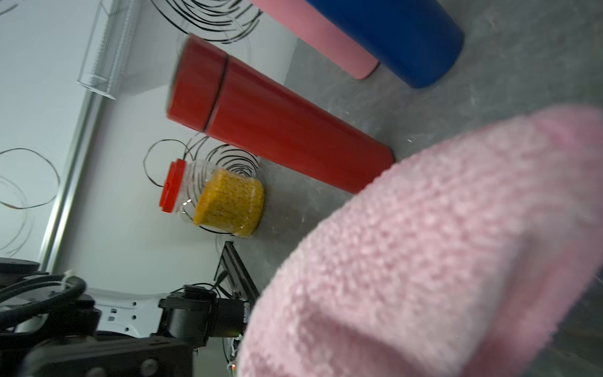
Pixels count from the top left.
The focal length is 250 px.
* **shallower of pixel [509, 23] and pixel [237, 218]:** pixel [509, 23]
* **farther from lens, pixel [310, 117] or pixel [556, 353]:** pixel [310, 117]
* **depth of pixel [405, 27] (inches):** 9
* **pixel [200, 41] camera range (inches):** 7
* **pixel [541, 85] distance to camera (inches):** 7
